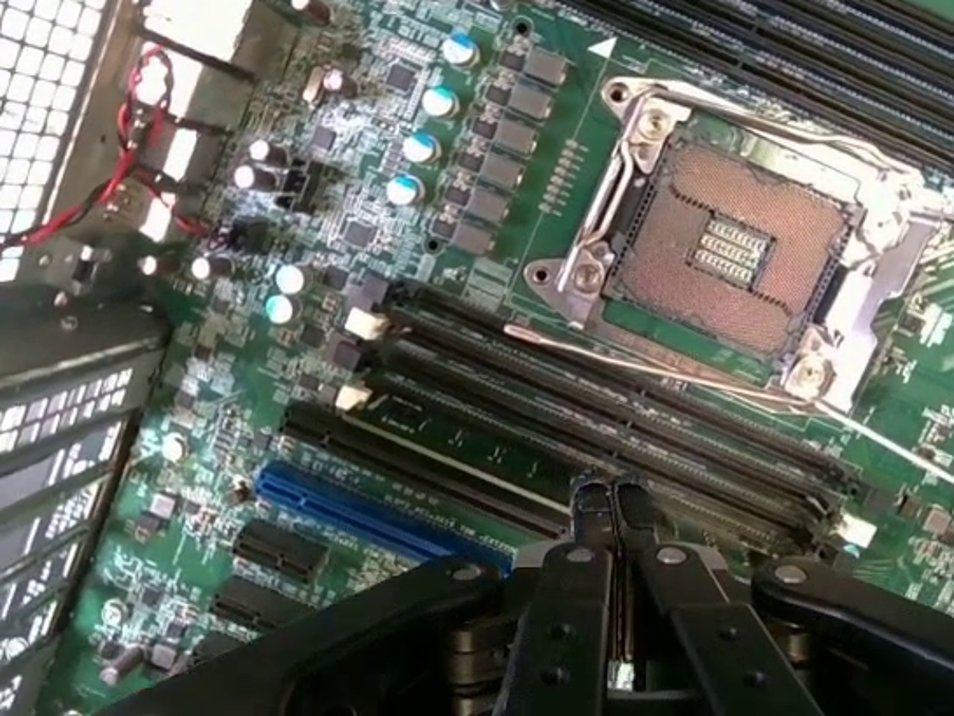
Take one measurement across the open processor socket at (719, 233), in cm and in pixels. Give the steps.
Real size ≈ 8.7 cm
Endpoints: (595, 193), (900, 293)
Size in pixels = √((900 − 595)² + (293 − 193)²) = 321 px
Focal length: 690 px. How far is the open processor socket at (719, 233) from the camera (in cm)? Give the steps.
Depth = focal length × real size ÷ size in pixels = 690 × 8.7 ÷ 321 = 18.7 cm
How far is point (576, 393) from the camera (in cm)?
20.1
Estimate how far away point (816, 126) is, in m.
0.19
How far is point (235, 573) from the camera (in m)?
0.21
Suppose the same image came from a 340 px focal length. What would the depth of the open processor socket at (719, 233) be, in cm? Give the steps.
Depth = focal length × real size ÷ size in pixels = 340 × 8.7 ÷ 321 = 9.2 cm
